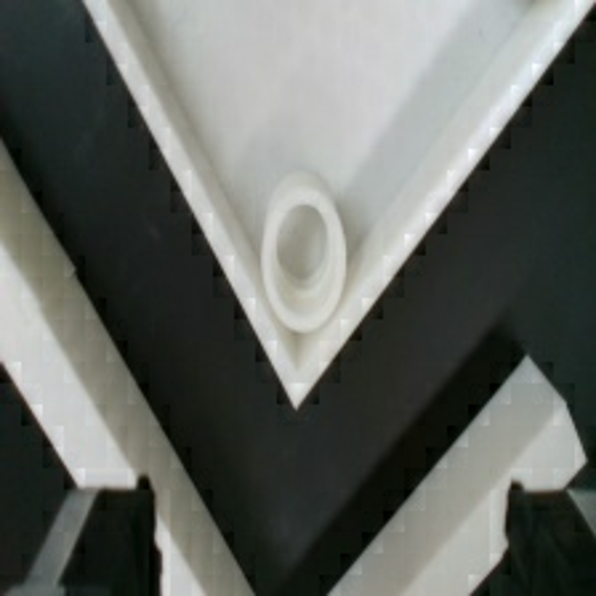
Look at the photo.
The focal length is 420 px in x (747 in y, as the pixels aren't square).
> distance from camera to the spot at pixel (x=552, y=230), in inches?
Maybe 7.5in.
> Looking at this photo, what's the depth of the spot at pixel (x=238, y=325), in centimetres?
19.2cm from the camera.
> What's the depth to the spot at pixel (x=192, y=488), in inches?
I'd say 8.0in.
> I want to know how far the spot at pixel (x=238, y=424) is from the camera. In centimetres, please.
Somewhere near 20.0cm.
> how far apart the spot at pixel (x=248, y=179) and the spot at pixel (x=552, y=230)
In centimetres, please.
Approximately 13.7cm.
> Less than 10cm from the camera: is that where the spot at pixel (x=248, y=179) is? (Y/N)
N
